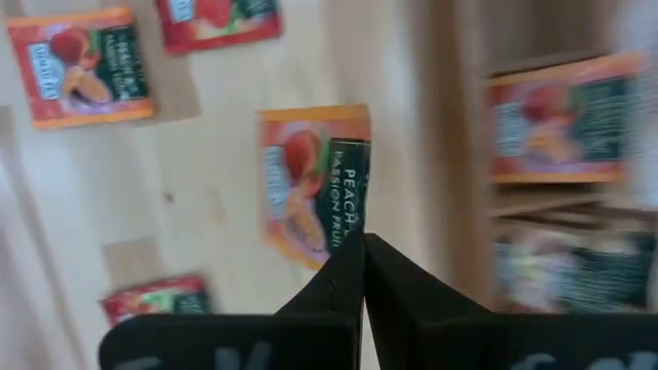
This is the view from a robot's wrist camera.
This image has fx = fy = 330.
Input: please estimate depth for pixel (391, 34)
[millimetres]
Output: About 209 millimetres
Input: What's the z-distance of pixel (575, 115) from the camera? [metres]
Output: About 0.178 metres
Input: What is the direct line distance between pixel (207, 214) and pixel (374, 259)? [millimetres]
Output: About 171 millimetres
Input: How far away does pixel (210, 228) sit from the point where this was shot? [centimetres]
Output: About 22.9 centimetres
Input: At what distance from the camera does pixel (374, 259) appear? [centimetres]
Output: About 8.5 centimetres
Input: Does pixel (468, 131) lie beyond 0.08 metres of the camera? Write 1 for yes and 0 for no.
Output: 1
